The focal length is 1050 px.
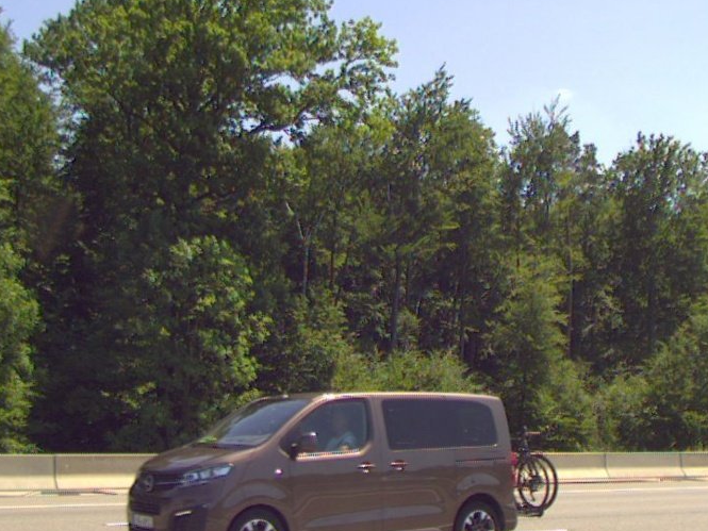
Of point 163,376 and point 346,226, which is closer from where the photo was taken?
point 163,376

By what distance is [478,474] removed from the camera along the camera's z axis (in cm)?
1201

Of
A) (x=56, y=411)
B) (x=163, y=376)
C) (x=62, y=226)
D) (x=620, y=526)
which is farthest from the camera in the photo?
(x=62, y=226)

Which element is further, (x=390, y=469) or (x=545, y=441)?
(x=545, y=441)

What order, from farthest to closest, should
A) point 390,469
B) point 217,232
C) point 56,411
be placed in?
point 217,232, point 56,411, point 390,469

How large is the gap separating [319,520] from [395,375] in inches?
1799

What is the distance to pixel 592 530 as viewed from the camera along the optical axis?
1307 centimetres

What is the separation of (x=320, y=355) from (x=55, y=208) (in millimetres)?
18416

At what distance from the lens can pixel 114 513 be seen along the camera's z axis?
1577cm

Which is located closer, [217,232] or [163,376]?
[163,376]

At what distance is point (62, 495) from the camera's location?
1918 cm

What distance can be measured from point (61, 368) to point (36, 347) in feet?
13.3

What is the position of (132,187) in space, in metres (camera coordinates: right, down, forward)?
(-11.07, -3.65, 52.37)

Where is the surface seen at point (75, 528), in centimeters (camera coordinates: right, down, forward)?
(-371, 334, 1340)

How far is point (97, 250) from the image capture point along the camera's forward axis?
5076 centimetres

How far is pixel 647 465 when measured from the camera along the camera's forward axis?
13.8 m

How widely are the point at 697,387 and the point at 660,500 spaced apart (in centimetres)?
5912

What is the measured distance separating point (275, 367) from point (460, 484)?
40476 millimetres

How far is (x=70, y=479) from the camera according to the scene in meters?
22.7

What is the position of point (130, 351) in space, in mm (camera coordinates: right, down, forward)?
(-9958, 3636, 46009)

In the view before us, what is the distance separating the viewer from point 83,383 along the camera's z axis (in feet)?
151

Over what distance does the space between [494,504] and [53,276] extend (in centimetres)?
4843

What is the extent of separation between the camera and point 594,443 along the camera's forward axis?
12942 mm
